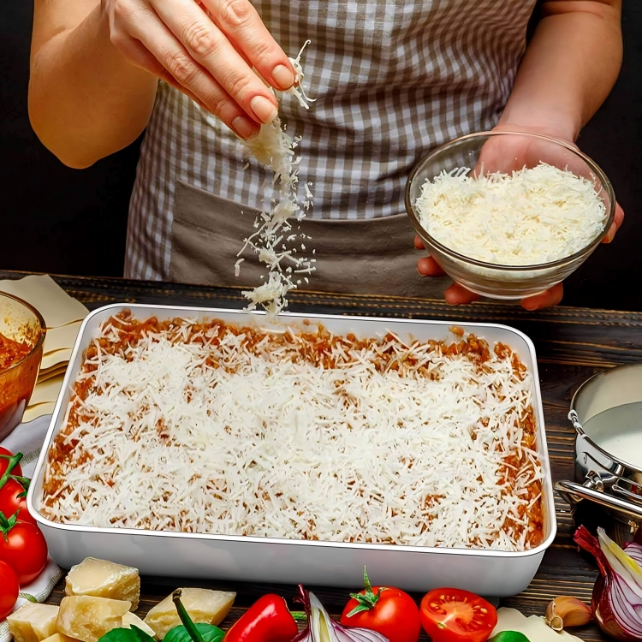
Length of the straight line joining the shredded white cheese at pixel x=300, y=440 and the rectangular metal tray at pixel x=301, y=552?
approx. 9.8 centimeters
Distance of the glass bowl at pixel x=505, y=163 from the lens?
approx. 92.6 centimeters
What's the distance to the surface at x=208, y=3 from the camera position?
approx. 69.9 centimeters
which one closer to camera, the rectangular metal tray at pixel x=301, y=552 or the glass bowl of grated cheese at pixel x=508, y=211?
the rectangular metal tray
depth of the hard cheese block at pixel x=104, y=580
approx. 72.5 centimeters
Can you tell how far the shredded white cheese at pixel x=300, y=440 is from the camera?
approx. 81.2 centimeters
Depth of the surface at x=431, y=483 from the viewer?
approx. 79.0 centimeters
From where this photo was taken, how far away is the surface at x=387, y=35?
approx. 90.9 centimeters
